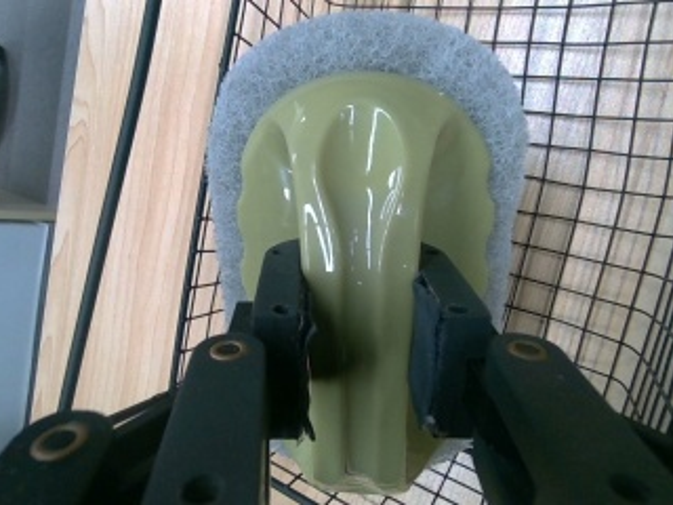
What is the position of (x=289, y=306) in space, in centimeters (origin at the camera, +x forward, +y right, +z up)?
(7.7, -0.8, -0.9)

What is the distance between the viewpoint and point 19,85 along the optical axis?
4.663 ft

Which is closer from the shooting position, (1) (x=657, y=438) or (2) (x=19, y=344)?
(1) (x=657, y=438)

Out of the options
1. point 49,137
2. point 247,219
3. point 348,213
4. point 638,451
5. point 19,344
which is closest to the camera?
point 638,451

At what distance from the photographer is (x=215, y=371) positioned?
65 millimetres

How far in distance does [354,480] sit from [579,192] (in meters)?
0.141

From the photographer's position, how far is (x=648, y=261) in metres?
0.169

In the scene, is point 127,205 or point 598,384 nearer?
point 598,384

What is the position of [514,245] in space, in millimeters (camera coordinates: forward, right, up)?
(189, 71, 3)

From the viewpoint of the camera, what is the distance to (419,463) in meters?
0.097

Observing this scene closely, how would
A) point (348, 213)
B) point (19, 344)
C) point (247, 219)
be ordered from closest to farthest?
1. point (348, 213)
2. point (247, 219)
3. point (19, 344)

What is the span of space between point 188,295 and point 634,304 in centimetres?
16.2

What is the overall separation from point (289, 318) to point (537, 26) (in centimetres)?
16.9

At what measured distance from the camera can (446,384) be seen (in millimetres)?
80

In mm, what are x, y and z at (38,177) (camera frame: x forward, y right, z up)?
(1386, -950, 238)

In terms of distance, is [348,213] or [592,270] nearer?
[348,213]

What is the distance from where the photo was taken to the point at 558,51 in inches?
7.07

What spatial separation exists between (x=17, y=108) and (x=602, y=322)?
1779mm

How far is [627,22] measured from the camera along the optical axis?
169 millimetres

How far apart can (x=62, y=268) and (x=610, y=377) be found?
0.349 metres

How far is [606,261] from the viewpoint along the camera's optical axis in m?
0.174

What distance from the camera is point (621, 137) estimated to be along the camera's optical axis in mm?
171

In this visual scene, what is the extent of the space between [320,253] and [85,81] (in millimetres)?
309
